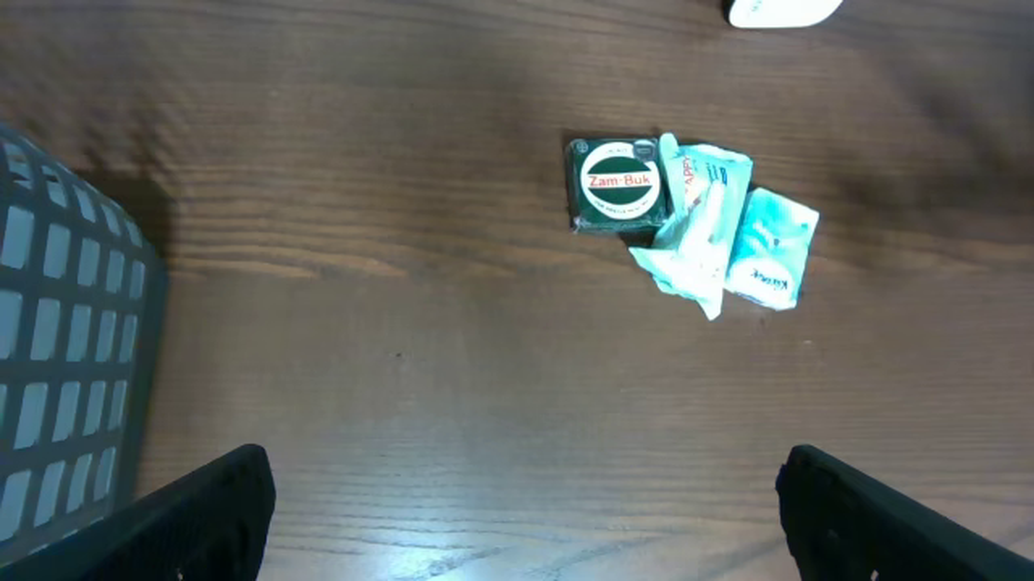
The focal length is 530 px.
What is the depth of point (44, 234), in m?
0.216
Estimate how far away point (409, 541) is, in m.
0.336
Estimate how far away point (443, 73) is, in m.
0.390
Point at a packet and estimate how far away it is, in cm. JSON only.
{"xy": [777, 228], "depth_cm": 36.3}
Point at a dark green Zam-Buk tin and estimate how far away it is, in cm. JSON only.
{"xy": [619, 194], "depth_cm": 36.1}
